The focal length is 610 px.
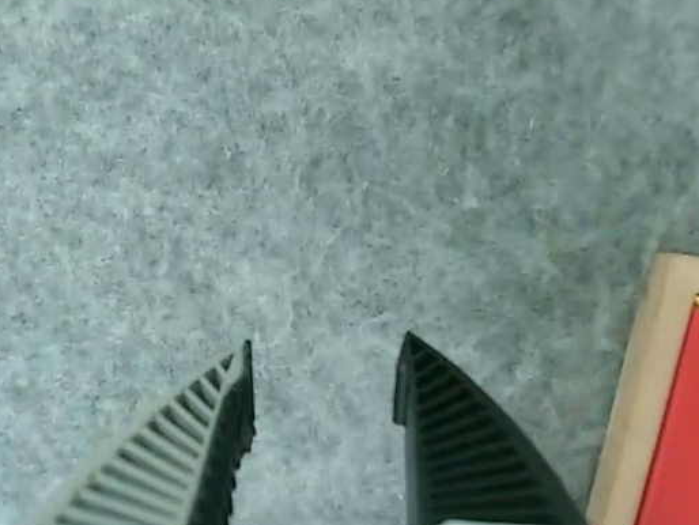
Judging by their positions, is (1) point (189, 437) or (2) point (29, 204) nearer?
(1) point (189, 437)

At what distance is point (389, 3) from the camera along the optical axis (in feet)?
0.497

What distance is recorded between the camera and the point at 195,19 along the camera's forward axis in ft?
0.491

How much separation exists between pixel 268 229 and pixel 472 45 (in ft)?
0.221

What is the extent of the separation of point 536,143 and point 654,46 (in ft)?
0.116

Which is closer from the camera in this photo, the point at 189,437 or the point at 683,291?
the point at 189,437

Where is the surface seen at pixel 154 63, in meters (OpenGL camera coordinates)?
(-0.048, 0.049, -0.151)

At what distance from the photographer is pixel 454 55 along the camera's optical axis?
0.154 meters

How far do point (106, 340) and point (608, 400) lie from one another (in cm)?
13.7

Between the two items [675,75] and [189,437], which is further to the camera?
[675,75]

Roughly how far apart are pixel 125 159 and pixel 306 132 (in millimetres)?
46

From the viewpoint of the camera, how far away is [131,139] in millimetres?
153

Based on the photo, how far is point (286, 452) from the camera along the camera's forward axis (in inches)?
6.65

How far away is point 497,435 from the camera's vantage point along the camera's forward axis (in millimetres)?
99

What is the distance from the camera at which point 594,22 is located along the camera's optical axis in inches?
6.08

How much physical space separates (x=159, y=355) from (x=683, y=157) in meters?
0.144

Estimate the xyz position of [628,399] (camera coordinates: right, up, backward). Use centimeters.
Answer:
(7.4, -3.6, -16.6)

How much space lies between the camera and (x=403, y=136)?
0.157 metres

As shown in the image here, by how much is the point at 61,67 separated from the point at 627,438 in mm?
173

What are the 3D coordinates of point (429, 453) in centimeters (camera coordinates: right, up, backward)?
(1.2, -3.0, -9.6)

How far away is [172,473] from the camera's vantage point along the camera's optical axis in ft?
0.292
